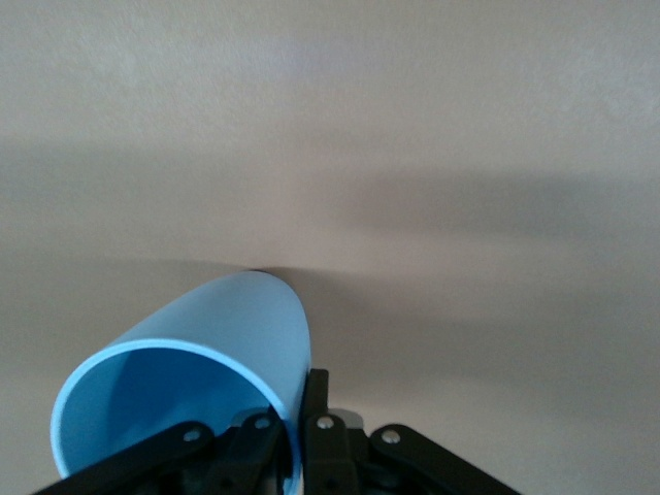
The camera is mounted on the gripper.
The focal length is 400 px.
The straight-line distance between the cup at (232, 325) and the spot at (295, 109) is 4.4 inches.
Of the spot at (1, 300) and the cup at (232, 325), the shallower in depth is the cup at (232, 325).
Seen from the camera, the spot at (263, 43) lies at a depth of 7.1 inches.
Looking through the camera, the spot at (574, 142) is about 7.3 inches away.
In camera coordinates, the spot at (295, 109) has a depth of 7.4 inches.
